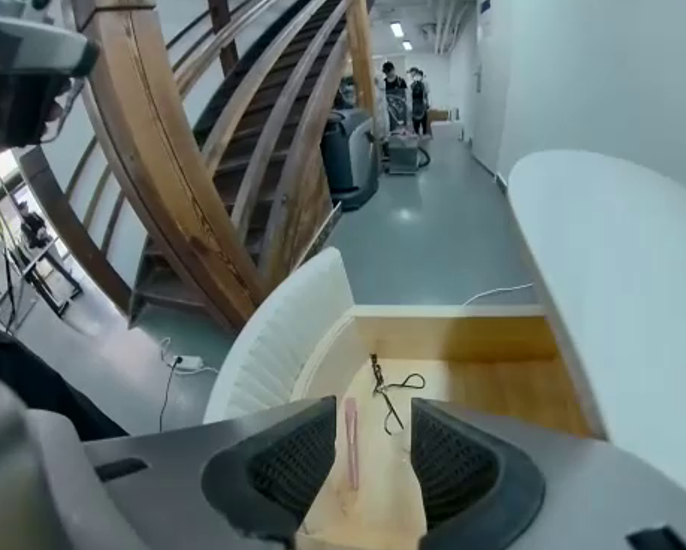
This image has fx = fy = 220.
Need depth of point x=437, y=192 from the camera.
180.6 cm

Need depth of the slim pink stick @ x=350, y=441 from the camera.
22.4 cm

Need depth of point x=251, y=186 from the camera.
73.7 cm

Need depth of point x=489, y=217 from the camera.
139.5 cm

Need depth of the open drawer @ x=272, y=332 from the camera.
16.8 cm

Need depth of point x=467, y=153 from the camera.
266.2 cm

